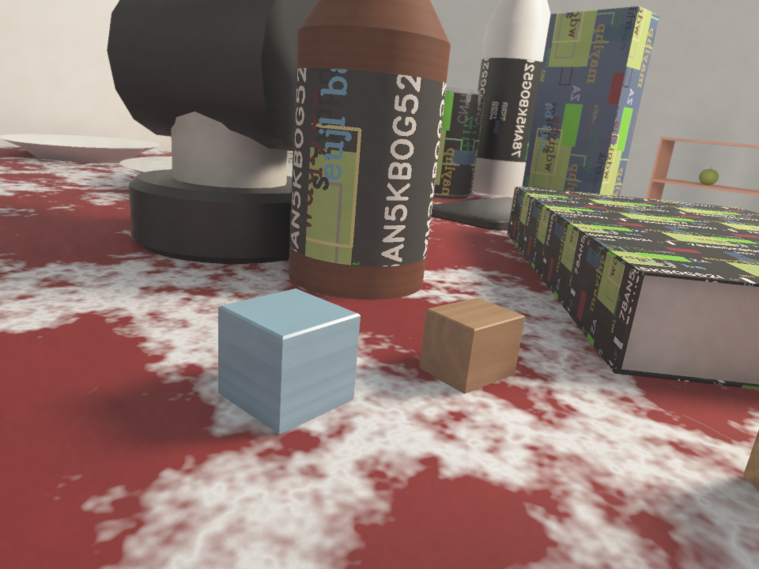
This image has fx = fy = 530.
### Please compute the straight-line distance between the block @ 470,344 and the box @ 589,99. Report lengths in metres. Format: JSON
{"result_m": 0.435}

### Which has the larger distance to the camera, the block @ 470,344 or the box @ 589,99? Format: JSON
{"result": "box"}

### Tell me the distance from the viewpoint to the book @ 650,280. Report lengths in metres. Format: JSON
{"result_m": 0.172}

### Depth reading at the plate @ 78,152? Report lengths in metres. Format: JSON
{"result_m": 0.567}

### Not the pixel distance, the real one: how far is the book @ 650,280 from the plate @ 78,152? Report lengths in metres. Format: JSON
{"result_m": 0.583}

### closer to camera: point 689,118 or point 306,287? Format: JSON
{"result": "point 306,287"}

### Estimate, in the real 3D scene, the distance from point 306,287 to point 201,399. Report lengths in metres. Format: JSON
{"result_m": 0.100}

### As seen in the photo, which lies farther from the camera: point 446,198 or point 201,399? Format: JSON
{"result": "point 446,198"}

